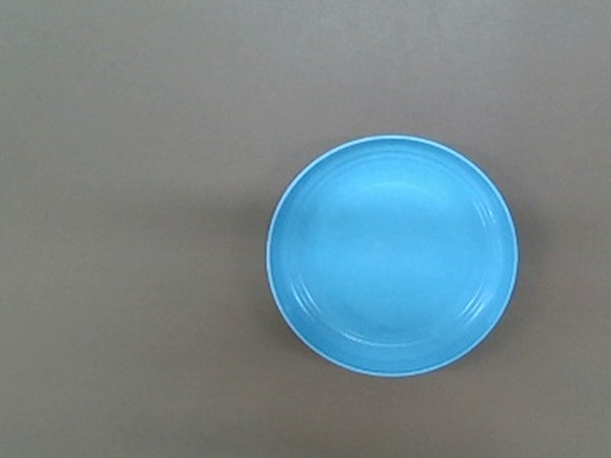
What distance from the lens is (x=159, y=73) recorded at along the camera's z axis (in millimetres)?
512

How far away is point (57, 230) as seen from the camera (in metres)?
0.551

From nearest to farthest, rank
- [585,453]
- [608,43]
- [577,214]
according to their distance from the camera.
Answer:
[608,43]
[577,214]
[585,453]

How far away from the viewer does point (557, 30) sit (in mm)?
468

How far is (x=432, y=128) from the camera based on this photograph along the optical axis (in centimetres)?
49.6

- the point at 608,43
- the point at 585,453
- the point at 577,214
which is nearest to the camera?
the point at 608,43

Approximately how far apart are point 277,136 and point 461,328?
0.703ft

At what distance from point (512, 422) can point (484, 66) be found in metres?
0.306

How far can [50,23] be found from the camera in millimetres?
513

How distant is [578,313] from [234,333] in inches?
11.48

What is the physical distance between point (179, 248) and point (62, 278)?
4.07 inches

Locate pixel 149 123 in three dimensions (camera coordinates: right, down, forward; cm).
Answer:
(-12.0, -8.3, 52.2)

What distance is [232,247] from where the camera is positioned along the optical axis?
0.537 m

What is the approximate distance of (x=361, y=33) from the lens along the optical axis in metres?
0.486

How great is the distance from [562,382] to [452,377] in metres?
0.095

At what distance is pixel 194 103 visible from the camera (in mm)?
514

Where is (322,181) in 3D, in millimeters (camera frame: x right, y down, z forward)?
(14, -37, 505)

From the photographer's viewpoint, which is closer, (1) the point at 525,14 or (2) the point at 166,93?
(1) the point at 525,14

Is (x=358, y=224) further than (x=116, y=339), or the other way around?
(x=116, y=339)

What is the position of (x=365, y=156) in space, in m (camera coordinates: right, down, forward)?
(0.047, -0.056, 0.497)

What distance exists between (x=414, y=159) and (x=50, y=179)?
292mm

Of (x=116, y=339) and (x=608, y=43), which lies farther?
(x=116, y=339)

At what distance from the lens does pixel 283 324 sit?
1.796 feet
